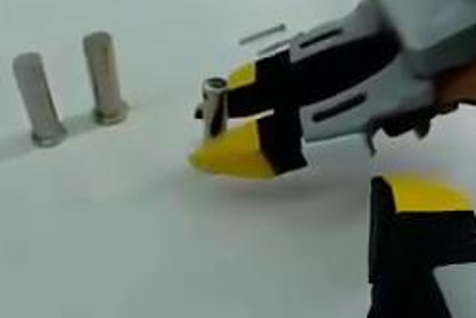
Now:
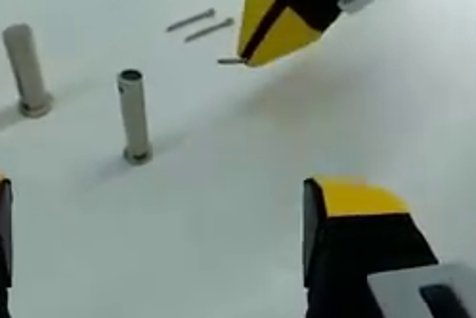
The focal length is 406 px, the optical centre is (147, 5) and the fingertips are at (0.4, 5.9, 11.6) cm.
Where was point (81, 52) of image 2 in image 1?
[156, 61]
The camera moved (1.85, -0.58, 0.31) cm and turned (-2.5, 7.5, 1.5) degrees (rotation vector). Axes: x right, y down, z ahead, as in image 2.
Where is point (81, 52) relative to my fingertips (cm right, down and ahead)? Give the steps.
Same point in image 1: (156, 61)
Lens distortion: too large to triangulate
Estimated depth ~ 33.6 cm
Right of the camera ~ -5.6 cm
Down from the camera ~ 4.0 cm
From the fingertips = (right, down, depth) - fingertips = (-5.6, 4.0, 33.6) - (0.4, 5.9, 11.6) = (-6.0, -1.9, 22.0) cm
Would closing now pinch that exact spot? no
